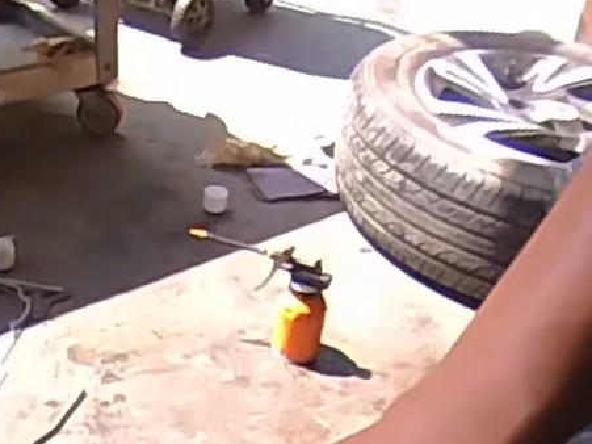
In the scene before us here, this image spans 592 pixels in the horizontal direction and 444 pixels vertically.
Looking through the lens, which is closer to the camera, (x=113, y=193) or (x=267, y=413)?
(x=267, y=413)

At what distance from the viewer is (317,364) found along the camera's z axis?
1.20 m

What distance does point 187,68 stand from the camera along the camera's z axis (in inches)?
83.09

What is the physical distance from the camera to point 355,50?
7.942ft

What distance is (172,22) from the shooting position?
2054mm

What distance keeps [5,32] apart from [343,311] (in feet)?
2.90

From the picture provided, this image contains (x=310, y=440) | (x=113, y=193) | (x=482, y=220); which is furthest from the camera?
(x=113, y=193)

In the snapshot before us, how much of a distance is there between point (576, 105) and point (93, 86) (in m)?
0.80

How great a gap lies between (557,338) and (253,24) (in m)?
2.01

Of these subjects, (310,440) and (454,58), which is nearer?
(310,440)

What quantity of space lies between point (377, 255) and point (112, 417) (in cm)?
53.8

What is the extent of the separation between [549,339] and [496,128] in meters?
1.15

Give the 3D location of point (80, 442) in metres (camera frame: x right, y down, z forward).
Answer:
(-0.234, 0.239, 1.016)

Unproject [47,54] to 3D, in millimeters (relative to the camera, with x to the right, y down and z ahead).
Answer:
(-414, -277, 1597)

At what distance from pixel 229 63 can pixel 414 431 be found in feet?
6.12

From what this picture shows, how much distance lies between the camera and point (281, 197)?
5.147 ft

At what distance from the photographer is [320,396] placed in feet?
3.77

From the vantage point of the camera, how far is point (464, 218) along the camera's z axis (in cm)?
130.4

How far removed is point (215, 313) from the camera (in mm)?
1242

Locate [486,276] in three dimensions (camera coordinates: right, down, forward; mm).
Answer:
(262, 76, 1320)

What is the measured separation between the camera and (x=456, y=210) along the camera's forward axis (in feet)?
4.28

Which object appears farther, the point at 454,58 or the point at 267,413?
the point at 454,58

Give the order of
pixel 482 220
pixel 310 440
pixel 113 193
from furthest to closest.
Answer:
pixel 113 193
pixel 482 220
pixel 310 440
